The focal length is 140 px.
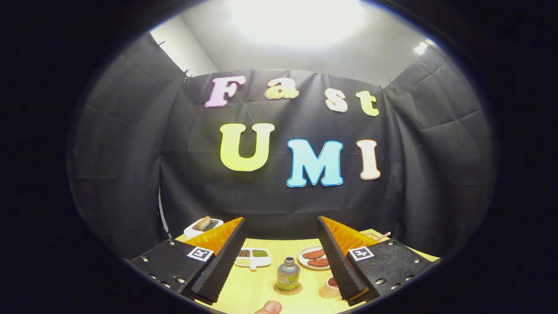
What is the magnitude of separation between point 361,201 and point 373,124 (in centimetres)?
63.8

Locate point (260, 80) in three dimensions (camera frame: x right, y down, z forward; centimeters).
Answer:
(-16.4, -69.7, 88.0)

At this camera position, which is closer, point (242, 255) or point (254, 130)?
point (242, 255)

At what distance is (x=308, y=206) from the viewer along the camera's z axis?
2.457 feet

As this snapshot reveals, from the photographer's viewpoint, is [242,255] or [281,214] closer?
[242,255]

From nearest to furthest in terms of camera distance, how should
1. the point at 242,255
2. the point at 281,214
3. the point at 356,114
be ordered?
1. the point at 242,255
2. the point at 281,214
3. the point at 356,114

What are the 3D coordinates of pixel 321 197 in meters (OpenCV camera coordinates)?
(0.218, 0.224, 0.764)

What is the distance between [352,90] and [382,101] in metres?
0.321

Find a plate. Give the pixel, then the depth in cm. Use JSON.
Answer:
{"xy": [314, 258], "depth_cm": 43.3}

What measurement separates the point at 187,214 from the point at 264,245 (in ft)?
1.708

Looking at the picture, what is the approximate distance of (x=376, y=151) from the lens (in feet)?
2.782

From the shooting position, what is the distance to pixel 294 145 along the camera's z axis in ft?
2.621

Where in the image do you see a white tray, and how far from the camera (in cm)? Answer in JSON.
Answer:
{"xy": [202, 226], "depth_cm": 47.4}

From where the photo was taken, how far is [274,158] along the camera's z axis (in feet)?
2.561

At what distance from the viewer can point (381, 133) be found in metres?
0.878

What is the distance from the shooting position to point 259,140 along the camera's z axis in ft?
2.593

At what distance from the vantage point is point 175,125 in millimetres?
763

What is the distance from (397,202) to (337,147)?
712 mm

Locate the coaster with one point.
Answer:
(287, 290)

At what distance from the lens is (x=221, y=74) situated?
0.869 meters
